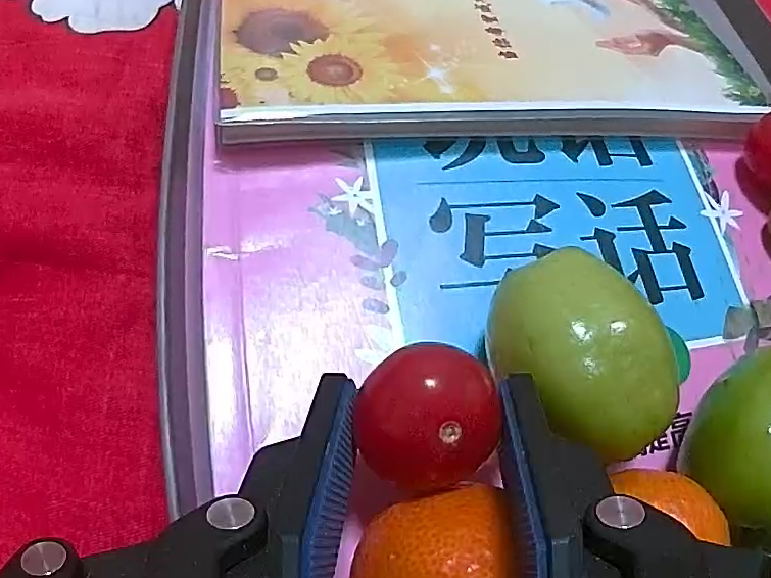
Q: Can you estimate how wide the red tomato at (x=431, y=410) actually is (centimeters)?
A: 2.6 cm
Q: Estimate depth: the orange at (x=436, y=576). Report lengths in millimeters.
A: 92 mm
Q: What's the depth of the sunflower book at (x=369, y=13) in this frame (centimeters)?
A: 20.4 cm
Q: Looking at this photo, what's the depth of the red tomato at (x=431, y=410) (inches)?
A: 4.2 in
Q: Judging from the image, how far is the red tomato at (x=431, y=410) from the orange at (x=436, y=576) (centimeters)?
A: 2.9 cm
